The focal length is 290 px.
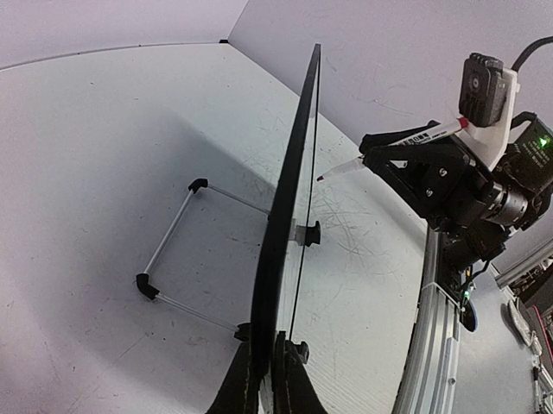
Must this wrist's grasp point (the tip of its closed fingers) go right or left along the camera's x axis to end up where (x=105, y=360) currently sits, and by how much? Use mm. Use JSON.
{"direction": "left", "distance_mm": 127}

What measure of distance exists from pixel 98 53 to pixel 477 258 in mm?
805

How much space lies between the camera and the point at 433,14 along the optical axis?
1.602ft

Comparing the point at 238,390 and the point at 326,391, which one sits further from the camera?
the point at 326,391

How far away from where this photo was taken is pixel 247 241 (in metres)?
0.333

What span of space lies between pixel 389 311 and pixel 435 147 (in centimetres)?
26.8

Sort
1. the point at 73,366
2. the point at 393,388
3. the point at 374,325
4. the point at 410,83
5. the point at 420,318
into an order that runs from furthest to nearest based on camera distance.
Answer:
1. the point at 410,83
2. the point at 420,318
3. the point at 374,325
4. the point at 393,388
5. the point at 73,366

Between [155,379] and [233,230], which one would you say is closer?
[155,379]

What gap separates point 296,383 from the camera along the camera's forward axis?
6.6 centimetres

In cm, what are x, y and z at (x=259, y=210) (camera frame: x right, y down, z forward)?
(-1.2, 1.1, 37.6)

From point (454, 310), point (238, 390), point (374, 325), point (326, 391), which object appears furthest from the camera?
point (454, 310)

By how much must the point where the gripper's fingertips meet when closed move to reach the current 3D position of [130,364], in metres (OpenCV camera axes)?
(-0.110, 0.077, 0.096)

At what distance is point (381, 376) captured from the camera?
293 mm

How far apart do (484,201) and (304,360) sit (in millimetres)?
218

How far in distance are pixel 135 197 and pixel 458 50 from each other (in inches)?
26.75

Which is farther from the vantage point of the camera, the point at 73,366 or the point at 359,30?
the point at 359,30

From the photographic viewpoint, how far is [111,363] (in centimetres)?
18.2

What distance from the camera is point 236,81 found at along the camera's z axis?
1.941 feet

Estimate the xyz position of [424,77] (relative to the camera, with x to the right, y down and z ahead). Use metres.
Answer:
(0.351, -0.282, 0.561)

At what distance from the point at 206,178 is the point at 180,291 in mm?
157

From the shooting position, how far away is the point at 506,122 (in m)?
0.163

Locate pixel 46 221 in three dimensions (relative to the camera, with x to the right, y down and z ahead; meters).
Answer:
(-0.209, 0.018, 0.221)

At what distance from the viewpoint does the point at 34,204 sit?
22.2cm

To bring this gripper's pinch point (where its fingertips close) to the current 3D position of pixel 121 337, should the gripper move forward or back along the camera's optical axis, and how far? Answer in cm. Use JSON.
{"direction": "forward", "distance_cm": 10.6}

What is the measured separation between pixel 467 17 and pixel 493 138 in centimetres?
51.7

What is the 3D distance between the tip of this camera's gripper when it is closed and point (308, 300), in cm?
23.7

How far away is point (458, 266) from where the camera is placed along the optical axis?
1.634 feet
